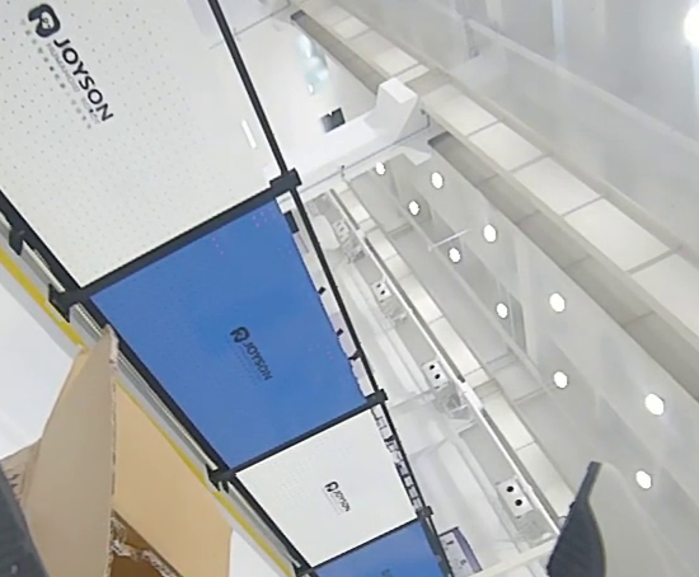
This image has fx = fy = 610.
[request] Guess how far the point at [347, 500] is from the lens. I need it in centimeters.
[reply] 407.6 cm
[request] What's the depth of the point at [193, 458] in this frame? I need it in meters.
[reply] 3.346 m
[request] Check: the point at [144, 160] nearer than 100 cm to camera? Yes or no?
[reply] no
